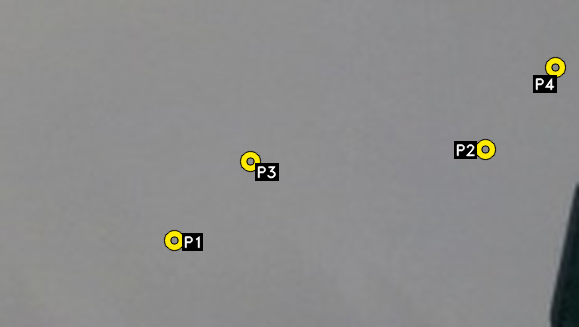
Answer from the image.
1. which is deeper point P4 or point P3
Point P4 sits farther back.
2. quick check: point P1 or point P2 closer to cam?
Point P1 is closer to the camera.
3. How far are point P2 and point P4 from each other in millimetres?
approx 73 millimeters
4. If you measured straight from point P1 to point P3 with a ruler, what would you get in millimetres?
Approximately 44 millimeters.
